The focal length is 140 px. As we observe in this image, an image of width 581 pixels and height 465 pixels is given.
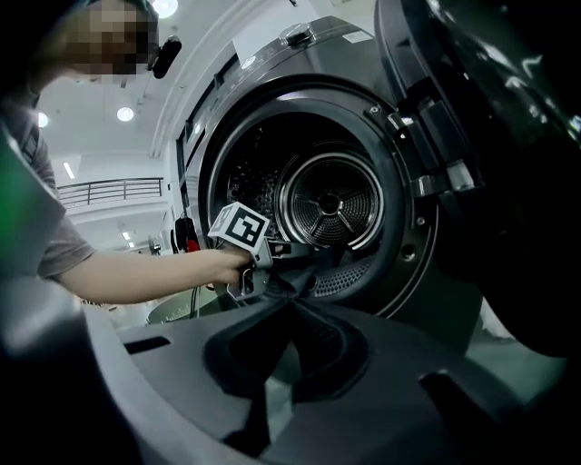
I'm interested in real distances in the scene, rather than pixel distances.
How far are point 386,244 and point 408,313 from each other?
3.83 inches

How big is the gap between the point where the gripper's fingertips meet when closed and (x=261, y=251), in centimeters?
12.5

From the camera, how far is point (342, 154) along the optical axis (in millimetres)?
540

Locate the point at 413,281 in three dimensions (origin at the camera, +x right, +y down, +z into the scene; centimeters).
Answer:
(14.9, 6.3, 12.7)

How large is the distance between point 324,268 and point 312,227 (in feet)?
1.435

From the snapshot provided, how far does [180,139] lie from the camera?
342.0 cm

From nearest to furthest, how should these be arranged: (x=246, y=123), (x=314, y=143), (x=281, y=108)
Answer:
(x=281, y=108) → (x=246, y=123) → (x=314, y=143)

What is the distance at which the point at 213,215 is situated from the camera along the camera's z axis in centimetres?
32.8

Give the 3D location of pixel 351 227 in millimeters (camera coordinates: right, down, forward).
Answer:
(280, -13, 596)

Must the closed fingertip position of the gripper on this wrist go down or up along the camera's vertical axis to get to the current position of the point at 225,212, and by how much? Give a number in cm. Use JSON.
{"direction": "up", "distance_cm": 8.5}

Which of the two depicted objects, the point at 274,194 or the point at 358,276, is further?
the point at 274,194

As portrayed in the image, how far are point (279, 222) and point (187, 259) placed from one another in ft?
1.866

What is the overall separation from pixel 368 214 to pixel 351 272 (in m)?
0.446

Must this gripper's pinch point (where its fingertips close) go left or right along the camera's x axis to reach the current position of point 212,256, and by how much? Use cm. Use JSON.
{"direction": "left", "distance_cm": 12.2}

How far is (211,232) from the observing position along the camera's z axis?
8.59 inches

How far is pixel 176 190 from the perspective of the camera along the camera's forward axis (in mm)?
3301

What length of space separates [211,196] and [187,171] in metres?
0.173

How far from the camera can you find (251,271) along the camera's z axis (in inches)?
9.05

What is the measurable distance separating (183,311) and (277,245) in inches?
23.94

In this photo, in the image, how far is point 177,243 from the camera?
241.7cm

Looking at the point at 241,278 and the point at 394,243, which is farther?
the point at 241,278

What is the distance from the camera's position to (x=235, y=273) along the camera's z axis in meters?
0.226

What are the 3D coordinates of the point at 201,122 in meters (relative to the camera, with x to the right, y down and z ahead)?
(-0.244, -0.300, 0.280)

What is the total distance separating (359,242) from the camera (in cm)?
58.0

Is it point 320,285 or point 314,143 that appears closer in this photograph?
point 320,285

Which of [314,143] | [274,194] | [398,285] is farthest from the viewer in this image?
[274,194]

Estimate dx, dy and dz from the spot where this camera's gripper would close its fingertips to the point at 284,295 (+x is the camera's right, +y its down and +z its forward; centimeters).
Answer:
(-0.5, 7.6, 14.9)
